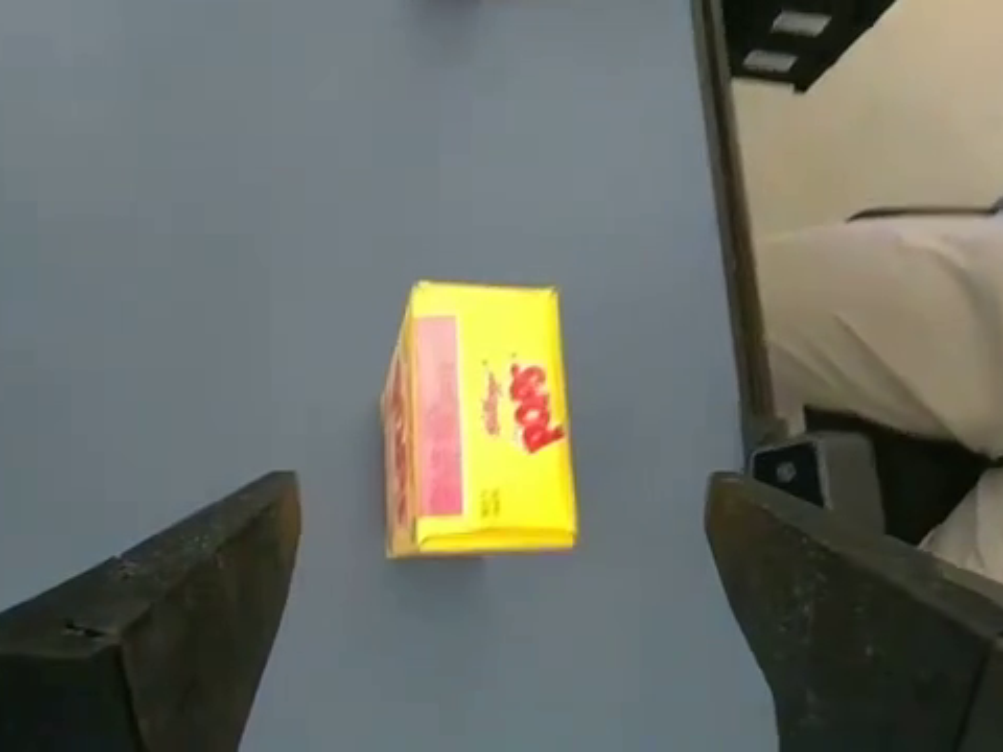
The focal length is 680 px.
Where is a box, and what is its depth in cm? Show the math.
Pixel: (477, 418)
Endpoints: (475, 285), (481, 555)
Apparent size = √((481 - 475)² + (555 - 285)²) = 270 px
True size ≈ 7.0 cm
Depth = focal length · true size / apparent size = 680 · 7.0 / 270 = 17.6 cm
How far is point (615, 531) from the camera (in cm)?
29.8
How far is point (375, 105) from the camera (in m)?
0.343
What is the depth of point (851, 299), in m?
0.691
